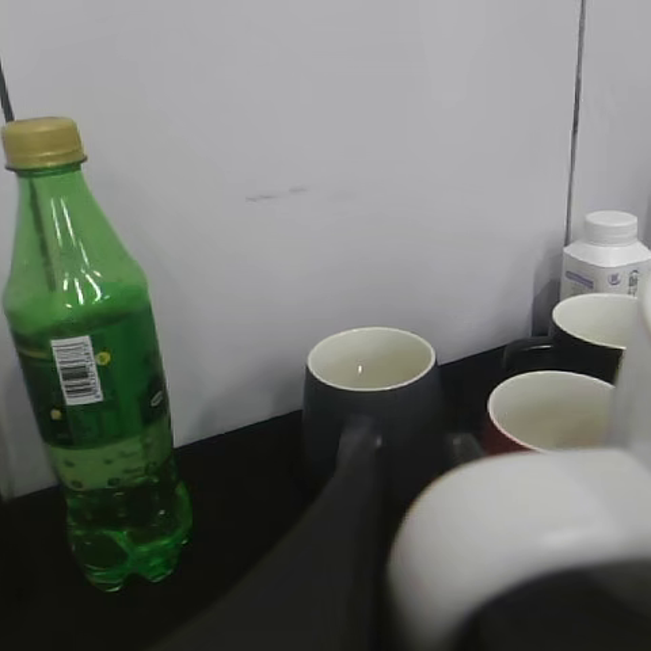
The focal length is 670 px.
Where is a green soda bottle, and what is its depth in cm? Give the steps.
Location: (87, 366)
Endpoints: (39, 119), (133, 574)
Apparent size = √((133 - 39)² + (574 - 119)²) = 465 px
Actual size ≈ 22.6 cm
Distance from the camera = focal length × actual size / apparent size = 670 × 22.6 / 465 = 32.6 cm
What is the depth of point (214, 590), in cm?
34.5
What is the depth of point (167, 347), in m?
0.438
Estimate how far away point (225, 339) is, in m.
0.456
